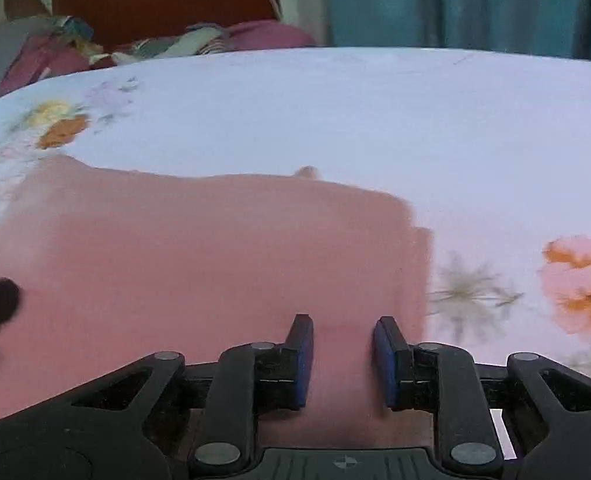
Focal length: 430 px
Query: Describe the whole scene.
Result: A folded piece of plain fabric lies on a pale sheet printed with flowers. A black two-fingered gripper reaches in from the bottom of the view. Some rumpled cloth and a curtain-like backdrop can be seen behind.
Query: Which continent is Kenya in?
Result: Kenya is in Africa.
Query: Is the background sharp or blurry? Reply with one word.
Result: Blurry
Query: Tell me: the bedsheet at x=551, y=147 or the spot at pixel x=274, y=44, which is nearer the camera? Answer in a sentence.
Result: The bedsheet at x=551, y=147 and the spot at pixel x=274, y=44 differ in depth, and the closer of them is the bedsheet at x=551, y=147.
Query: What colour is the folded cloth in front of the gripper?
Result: Dusty pink
